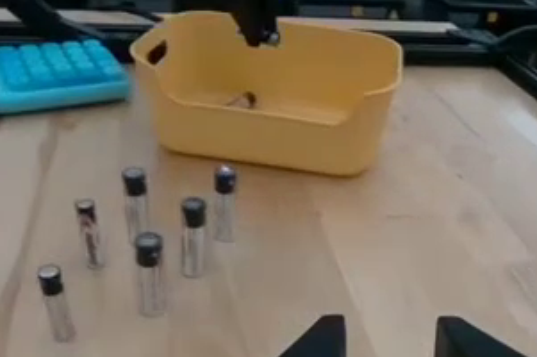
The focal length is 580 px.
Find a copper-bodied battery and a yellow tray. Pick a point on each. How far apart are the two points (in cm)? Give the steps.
Copper-bodied battery: pixel (52, 286), depth ≈ 27.2 cm
Yellow tray: pixel (322, 81), depth ≈ 52.5 cm
Gap across the image ≈ 20.3 cm
Depth gap = 52.5 - 27.2 = 25.3 cm
Total distance = sqrt(gap across the image^2 + depth gap^2) = sqrt(20.3^2 + 25.3^2) = 32.4 cm
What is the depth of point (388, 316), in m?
0.332
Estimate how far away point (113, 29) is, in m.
0.614
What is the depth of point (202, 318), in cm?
31.5
